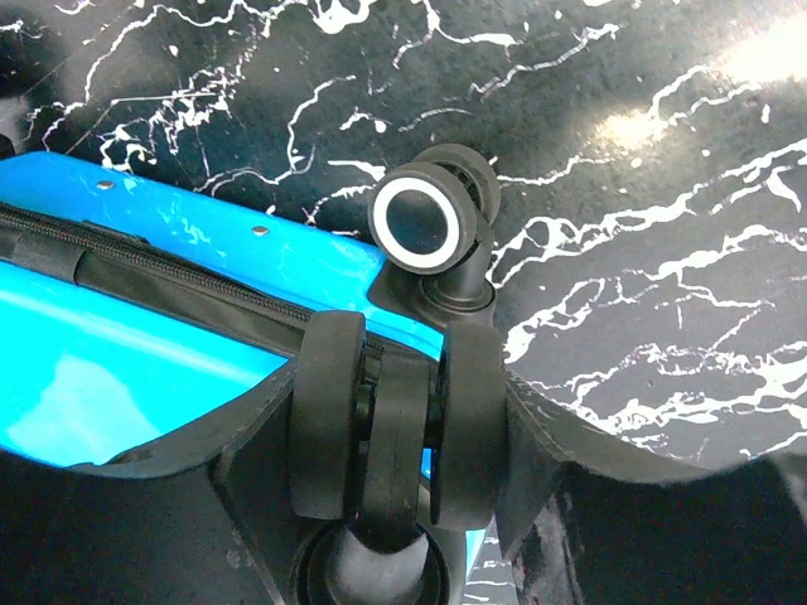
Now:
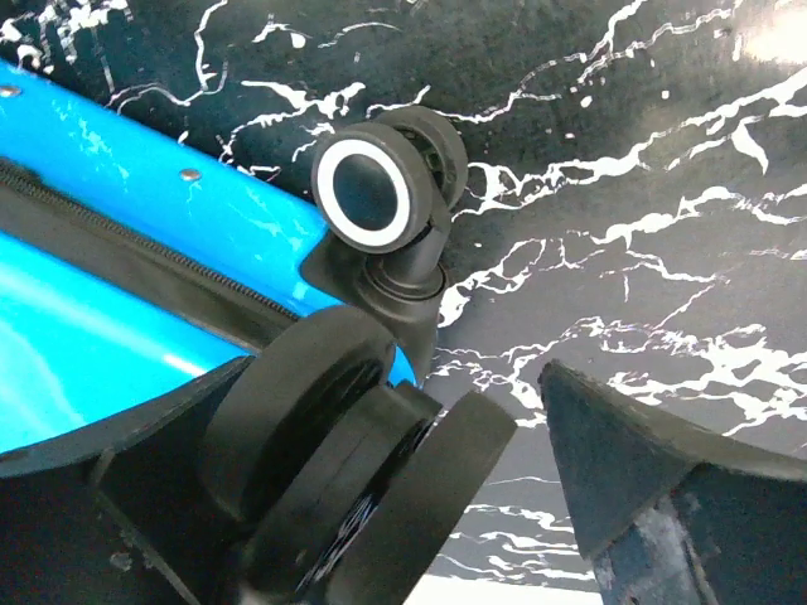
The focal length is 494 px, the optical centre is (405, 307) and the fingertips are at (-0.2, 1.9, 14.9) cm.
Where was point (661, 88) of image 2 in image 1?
[701, 148]
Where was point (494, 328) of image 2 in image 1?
[558, 360]
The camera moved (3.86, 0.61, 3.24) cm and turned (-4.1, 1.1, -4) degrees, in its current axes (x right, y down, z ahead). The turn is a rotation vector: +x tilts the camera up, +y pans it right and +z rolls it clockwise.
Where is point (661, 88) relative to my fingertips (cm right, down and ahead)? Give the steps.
Match in image 1: (701, 148)
Lens distortion: small
Corrected for the turn = (701, 148) rotated by (4.1, -1.1, 4) degrees = (707, 131)
Shift in x = 707 − 661 = 46 px
Pixels from centre = 707 − 405 = 302 px
Depth = (focal length × move right − pixels from centre × move ahead) ÷ shift = (494 × 3.86 − 302 × 3.24) ÷ 46 = (1906.84 − 978.48) ÷ 46 = 928.36 ÷ 46 = 20.2 cm
Right of the camera ≈ 10.6 cm
Down from the camera ≈ -9.1 cm
Offset = (right, down, depth) − fingertips = (10.6, -9.1, 20.2) − (-0.2, 1.9, 14.9) = (10.8, -11.0, 5.3) cm
Between the fingers? no
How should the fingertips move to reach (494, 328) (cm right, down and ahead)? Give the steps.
Match in image 1: (558, 360)
Lens distortion: small
Corrected for the turn = (558, 360) rotated by (4.1, -1.1, 4) degrees = (544, 334)
Shift in x = 544 − 494 = 50 px
Pixels from centre = 544 − 405 = 139 px
Depth = (focal length × move right − pixels from centre × move ahead) ÷ shift = (494 × 3.86 − 139 × 3.24) ÷ 50 = (1906.84 − 450.36) ÷ 50 = 1456.48 ÷ 50 = 29.1 cm
Right of the camera = (x − centre x) × depth ÷ focal length = (494 − 405) × 29.1 ÷ 494 = 5.2 cm
Down from the camera = (y − centre y) × depth ÷ focal length = (328 − 307) × 29.1 ÷ 494 = 1.2 cm
Offset = (right, down, depth) − fingertips = (5.2, 1.2, 29.1) − (-0.2, 1.9, 14.9) = (5.4, -0.7, 14.2) cm
Between the fingers? no
